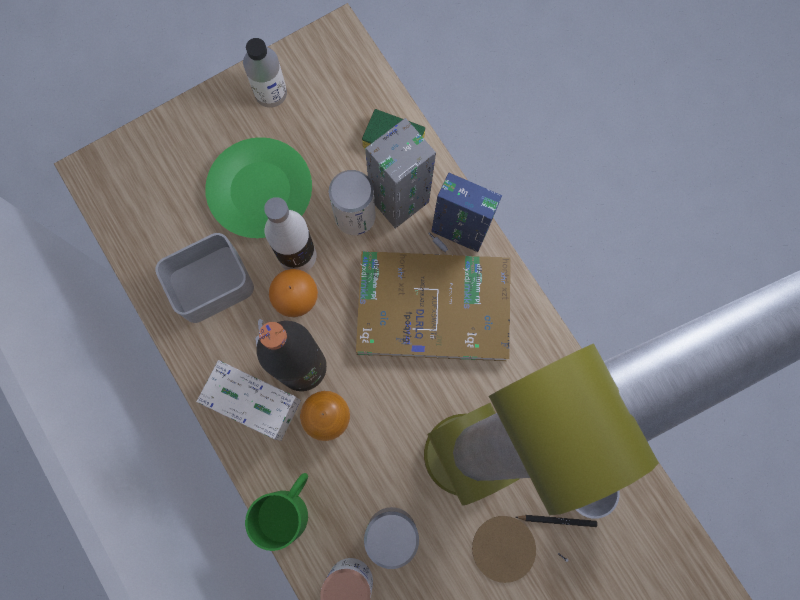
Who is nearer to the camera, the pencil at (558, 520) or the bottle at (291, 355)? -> Going with the bottle.
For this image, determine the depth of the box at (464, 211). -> 1062 mm.
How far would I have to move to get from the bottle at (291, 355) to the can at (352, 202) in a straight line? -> About 270 mm apart.
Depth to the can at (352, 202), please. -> 1098 mm, roughly.
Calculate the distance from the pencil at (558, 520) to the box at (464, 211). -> Close to 475 mm.
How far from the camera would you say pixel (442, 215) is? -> Depth: 1118 mm.
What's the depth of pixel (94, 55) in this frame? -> Its depth is about 2047 mm.
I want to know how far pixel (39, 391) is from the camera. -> About 934 mm.
